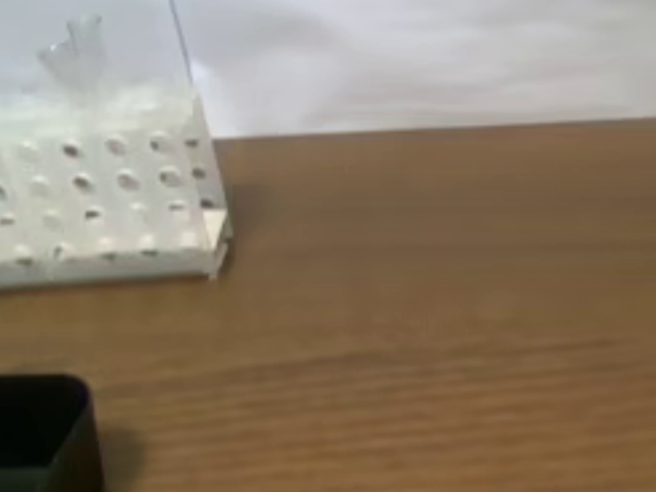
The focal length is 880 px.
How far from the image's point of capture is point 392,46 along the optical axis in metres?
0.609

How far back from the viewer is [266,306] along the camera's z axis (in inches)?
18.20

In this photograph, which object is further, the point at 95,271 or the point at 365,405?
the point at 95,271

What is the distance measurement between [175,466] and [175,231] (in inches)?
6.16

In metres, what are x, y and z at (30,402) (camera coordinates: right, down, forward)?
(-0.111, 0.060, 0.357)

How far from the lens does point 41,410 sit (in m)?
0.358

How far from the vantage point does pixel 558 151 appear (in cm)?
57.3

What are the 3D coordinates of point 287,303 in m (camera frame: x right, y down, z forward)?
(-0.019, 0.030, 0.462)

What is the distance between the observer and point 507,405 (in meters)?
0.366

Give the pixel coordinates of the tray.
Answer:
[38, 442]

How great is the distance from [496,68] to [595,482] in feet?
1.165

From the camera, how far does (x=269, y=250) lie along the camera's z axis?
20.16 inches

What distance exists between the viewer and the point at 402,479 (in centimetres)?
33.9

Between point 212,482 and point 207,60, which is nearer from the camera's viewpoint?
point 212,482

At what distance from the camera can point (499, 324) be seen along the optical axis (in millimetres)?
417

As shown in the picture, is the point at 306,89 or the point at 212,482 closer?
the point at 212,482

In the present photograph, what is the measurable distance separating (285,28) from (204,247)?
0.651 feet

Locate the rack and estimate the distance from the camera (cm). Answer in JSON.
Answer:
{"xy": [25, 196], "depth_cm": 48.8}

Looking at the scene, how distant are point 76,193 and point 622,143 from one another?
34.0 centimetres
